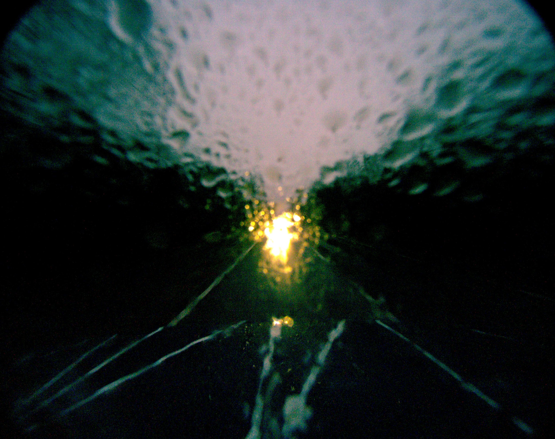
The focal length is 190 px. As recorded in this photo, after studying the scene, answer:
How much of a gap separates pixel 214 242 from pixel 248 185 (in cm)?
3988

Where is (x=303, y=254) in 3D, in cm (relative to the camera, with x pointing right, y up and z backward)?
(116, -153, -908)

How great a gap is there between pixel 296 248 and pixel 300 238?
18.2 ft

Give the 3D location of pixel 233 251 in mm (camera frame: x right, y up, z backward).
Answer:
(-2585, -1751, -11295)

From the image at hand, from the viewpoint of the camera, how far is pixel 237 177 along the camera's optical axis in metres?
55.1

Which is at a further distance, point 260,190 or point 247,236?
point 260,190

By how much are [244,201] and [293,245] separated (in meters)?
38.9

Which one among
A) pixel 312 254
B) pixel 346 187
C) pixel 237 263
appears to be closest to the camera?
pixel 237 263

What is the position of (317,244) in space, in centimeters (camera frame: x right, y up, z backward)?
(257, -147, -1284)

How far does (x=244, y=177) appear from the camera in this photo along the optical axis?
54.0m

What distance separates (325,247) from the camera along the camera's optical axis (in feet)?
37.5

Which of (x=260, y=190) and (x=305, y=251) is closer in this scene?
(x=305, y=251)

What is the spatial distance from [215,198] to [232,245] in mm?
19404

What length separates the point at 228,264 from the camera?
801 centimetres

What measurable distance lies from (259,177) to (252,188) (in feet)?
12.2

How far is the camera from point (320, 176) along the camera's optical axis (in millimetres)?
62316

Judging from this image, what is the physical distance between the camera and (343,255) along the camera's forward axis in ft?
29.1

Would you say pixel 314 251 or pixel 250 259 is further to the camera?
pixel 314 251

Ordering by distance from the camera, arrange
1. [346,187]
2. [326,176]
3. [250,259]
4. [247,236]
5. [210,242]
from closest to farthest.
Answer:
[250,259]
[210,242]
[247,236]
[346,187]
[326,176]

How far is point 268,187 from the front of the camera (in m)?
58.8

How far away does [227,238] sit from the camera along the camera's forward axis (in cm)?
2067

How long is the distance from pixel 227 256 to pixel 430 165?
17851 millimetres

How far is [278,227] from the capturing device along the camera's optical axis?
106ft
